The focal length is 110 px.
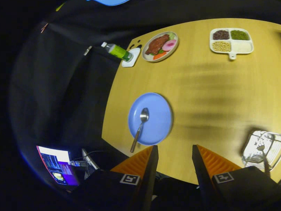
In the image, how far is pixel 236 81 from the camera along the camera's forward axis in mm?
228

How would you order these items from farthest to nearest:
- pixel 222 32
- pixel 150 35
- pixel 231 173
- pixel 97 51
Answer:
pixel 97 51 → pixel 150 35 → pixel 222 32 → pixel 231 173

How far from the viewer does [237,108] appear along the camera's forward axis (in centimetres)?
21.7

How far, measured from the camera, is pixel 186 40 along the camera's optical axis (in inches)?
15.57

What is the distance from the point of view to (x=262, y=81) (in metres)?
0.163

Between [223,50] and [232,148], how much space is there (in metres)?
0.358

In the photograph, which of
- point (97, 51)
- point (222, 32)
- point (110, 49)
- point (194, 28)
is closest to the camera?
point (222, 32)

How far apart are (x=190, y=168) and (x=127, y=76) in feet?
1.904

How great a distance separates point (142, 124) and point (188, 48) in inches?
15.44

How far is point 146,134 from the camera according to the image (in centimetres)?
41.4

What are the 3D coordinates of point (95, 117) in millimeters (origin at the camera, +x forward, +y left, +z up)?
(1041, 449, -127)

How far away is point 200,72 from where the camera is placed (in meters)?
0.321

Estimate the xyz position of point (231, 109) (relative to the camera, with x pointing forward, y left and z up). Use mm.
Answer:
(229, -237, -15)

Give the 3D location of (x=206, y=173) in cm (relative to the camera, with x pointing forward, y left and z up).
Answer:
(6.8, -4.9, -6.8)

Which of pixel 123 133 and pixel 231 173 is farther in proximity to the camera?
pixel 123 133

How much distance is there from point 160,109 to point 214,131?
20.1 cm

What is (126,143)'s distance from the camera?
1.658ft

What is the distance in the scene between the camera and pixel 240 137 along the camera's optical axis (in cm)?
19.6

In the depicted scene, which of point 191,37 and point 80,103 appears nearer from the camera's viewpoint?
point 191,37

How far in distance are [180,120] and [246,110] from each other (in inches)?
8.10

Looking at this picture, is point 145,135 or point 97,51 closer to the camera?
point 145,135

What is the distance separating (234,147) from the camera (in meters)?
0.203

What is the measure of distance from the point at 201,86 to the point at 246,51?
0.215 m
